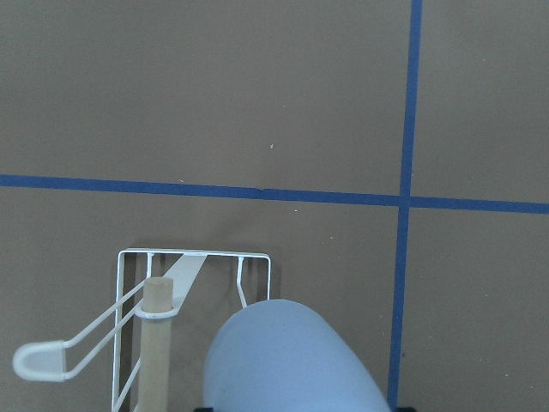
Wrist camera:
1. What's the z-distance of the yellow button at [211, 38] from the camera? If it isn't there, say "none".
none
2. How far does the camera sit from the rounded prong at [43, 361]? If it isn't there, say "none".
roughly 0.199 meters
